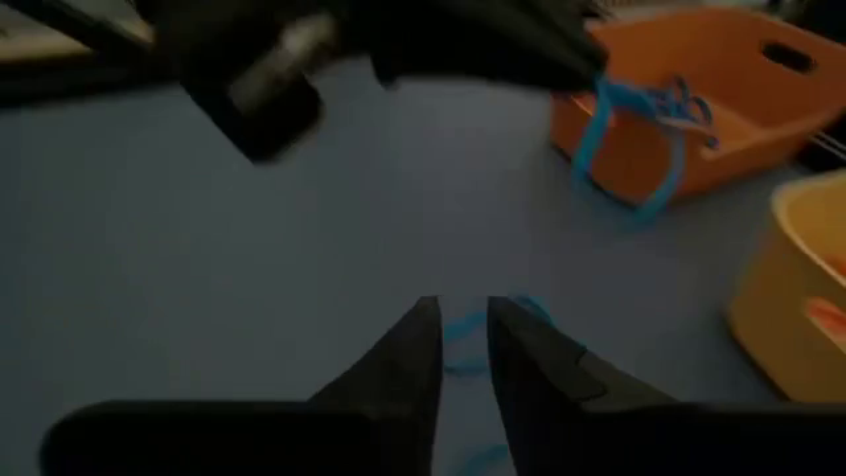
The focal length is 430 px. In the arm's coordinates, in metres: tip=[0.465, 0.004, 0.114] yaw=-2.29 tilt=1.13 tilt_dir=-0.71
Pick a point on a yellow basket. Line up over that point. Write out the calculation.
Yellow basket: at (788, 303)
Spot straight below the gripper: (456, 462)
Offset right in the picture ≈ 0.148 m
Offset up in the picture ≈ 0.048 m
Picture right, in the arm's axes = (cos(yaw), sin(yaw)) = (cos(-2.29), sin(-2.29)) = (-0.659, -0.752)
Picture up, in the arm's axes = (-sin(yaw), cos(yaw)) = (0.752, -0.659)
Move = offset right · picture right + offset up · picture up = 0.148 · (-0.659, -0.752) + 0.048 · (0.752, -0.659) = (-0.061, -0.143) m
New position = tip + move = (0.465, 0.004) + (-0.061, -0.143) = (0.404, -0.139) m
Length of the move = √((-0.061)² + (-0.143)²) = 0.155 m
Already lined up (within 0.02 m)? 0.155 ≥ 0.02, so no
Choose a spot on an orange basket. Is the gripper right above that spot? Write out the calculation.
Orange basket: at (759, 66)
Spot straight below the gripper: (456, 462)
Offset right in the picture ≈ 0.269 m
Offset up in the picture ≈ 0.293 m
Picture right, in the arm's axes = (cos(yaw), sin(yaw)) = (cos(-2.29), sin(-2.29)) = (-0.659, -0.752)
Picture up, in the arm's axes = (-sin(yaw), cos(yaw)) = (0.752, -0.659)
Move = offset right · picture right + offset up · picture up = 0.269 · (-0.659, -0.752) + 0.293 · (0.752, -0.659) = (0.043, -0.395) m
New position = tip + move = (0.465, 0.004) + (0.043, -0.395) = (0.508, -0.391) m
Length of the move = √(0.043² + (-0.395)²) = 0.397 m
Lined up (within 0.02 m)? 0.397 ≥ 0.02, so no
